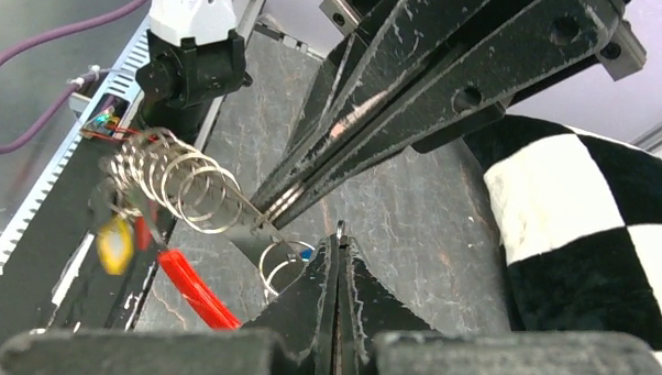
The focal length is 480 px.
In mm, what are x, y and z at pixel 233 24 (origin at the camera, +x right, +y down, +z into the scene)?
(-88, -149, 438)

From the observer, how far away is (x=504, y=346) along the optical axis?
0.106 ft

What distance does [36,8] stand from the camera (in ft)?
1.820

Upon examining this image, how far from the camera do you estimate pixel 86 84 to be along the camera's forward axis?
530mm

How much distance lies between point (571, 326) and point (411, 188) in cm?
26.3

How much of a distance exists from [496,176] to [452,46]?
0.552 metres

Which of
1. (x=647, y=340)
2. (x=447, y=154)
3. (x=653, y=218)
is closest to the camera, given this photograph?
(x=647, y=340)

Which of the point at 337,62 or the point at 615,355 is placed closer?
the point at 615,355

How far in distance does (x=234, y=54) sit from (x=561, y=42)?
0.369 m

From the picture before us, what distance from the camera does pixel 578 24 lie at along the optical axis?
0.410 feet

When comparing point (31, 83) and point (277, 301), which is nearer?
point (277, 301)

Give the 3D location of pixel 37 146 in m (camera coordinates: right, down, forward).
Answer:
(-0.286, -0.040, 0.471)

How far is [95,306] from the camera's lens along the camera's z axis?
16.49 inches

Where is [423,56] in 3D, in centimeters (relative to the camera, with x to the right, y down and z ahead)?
(2.8, -3.9, 14.2)

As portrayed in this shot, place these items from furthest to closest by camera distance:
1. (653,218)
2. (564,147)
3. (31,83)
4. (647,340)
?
(564,147) > (653,218) > (31,83) > (647,340)

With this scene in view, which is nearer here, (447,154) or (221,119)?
(221,119)

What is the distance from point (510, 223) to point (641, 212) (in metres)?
0.150

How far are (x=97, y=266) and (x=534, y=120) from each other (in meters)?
0.578

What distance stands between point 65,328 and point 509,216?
520mm

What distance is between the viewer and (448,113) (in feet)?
0.484

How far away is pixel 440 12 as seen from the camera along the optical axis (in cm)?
13.6

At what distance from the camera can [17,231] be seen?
0.423 meters

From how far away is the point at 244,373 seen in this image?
0.106 ft
